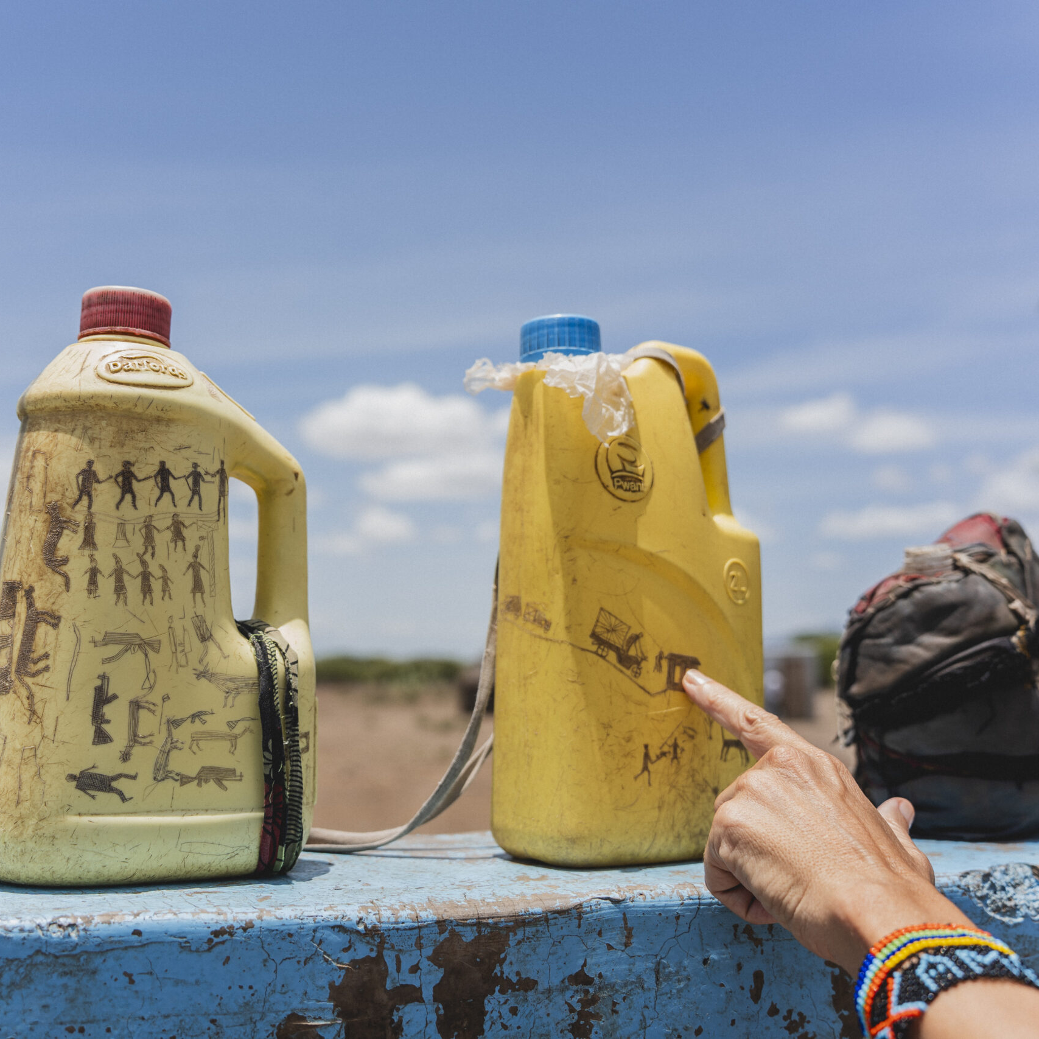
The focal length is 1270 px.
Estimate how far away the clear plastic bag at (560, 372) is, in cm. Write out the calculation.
Endpoints: (464, 387), (628, 387)
Real span ~ 8.7 cm
Apparent span = 628 - 464 = 164 px
Depth = focal length * real span / apparent span = 1270 * 8.7 / 164 = 67.4 cm
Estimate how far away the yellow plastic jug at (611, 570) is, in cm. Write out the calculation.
Endpoints: (642, 341), (632, 861)
Real span ~ 27.9 cm
Apparent span = sqrt((642 - 632)**2 + (861 - 341)**2) = 520 px
Depth = focal length * real span / apparent span = 1270 * 27.9 / 520 = 68.1 cm
